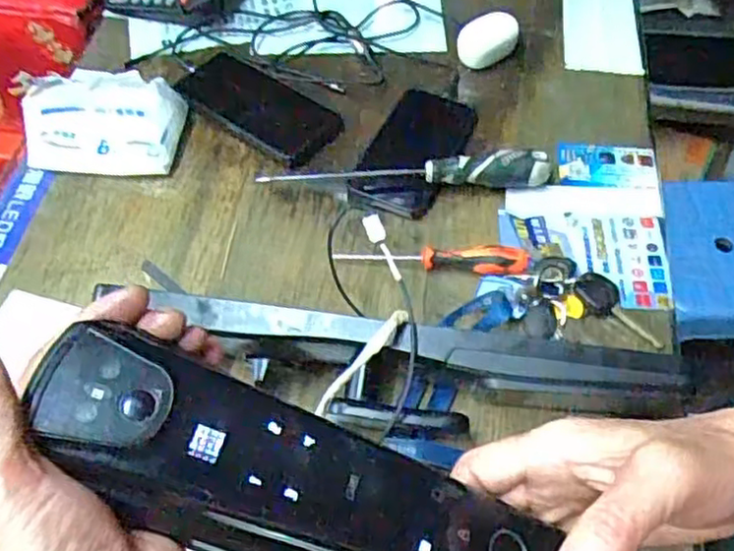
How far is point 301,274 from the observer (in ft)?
1.94

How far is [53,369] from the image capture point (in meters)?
0.26

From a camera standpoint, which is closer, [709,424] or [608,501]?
[608,501]

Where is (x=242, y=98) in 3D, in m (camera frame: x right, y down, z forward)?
(-0.126, -0.179, 0.703)

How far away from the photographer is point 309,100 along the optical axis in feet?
2.30

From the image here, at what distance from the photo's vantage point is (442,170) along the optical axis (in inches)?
24.03

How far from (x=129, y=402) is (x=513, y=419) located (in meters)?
0.32

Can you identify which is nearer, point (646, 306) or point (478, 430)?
point (478, 430)

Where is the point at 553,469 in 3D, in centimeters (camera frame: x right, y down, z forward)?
(8.1, 8.5, 30.2)

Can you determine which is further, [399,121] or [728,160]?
[728,160]

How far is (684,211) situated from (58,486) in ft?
3.30

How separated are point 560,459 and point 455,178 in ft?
1.16

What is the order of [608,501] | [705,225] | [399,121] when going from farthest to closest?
1. [705,225]
2. [399,121]
3. [608,501]

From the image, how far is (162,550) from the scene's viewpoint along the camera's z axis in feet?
0.89

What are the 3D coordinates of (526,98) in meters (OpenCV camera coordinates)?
(0.167, -0.184, 0.725)

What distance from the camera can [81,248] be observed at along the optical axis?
617 millimetres

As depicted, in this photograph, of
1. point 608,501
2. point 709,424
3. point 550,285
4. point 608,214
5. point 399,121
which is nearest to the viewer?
point 608,501

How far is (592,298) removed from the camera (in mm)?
550

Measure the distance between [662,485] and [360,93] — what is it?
537 mm

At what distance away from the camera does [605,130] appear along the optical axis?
0.74 meters

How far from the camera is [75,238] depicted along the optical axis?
0.62 meters

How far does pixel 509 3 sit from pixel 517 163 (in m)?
0.34

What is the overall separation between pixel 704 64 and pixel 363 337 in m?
0.92
